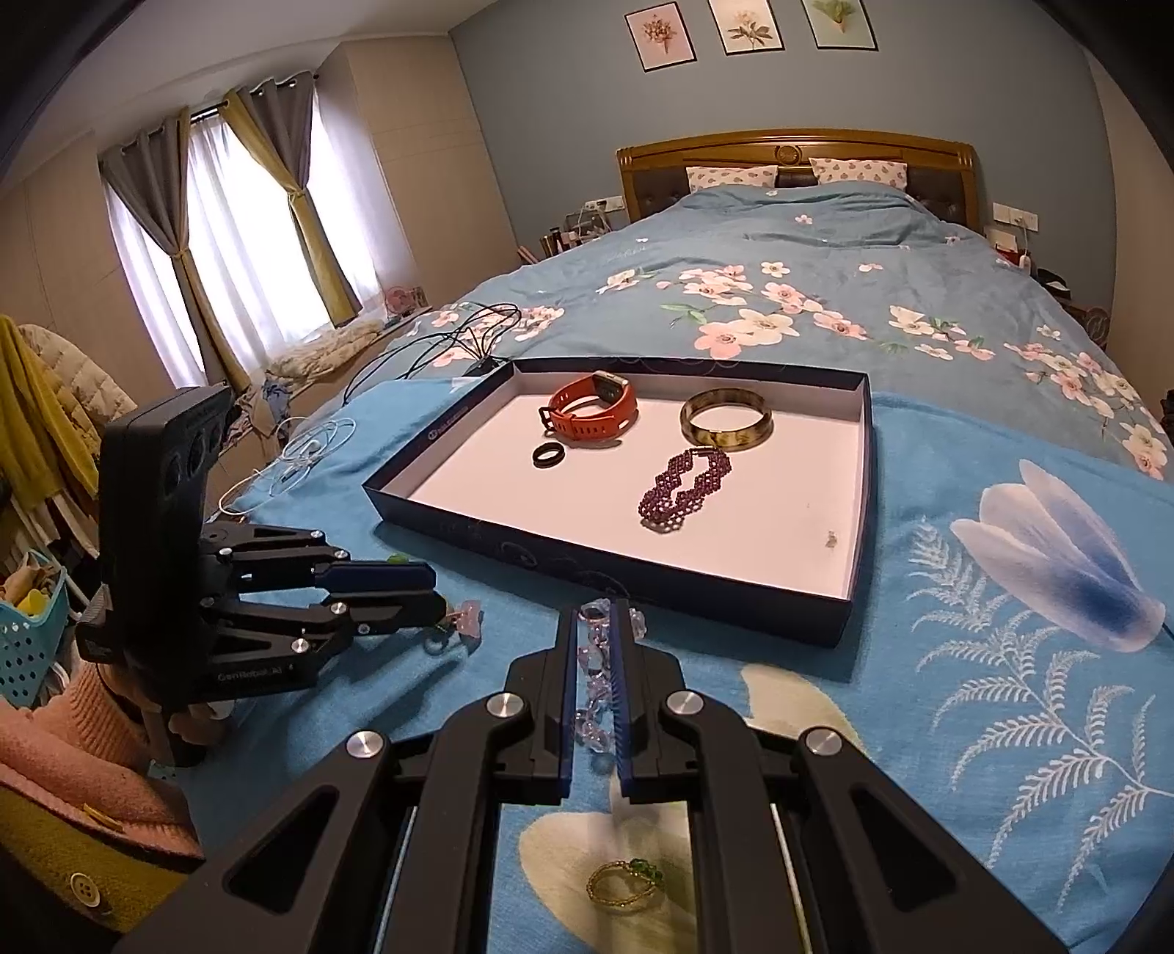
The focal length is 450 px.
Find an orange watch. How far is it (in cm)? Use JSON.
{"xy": [617, 392], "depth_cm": 32.4}
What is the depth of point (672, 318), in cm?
56.6
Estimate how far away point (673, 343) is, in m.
0.53
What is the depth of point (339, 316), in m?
2.13
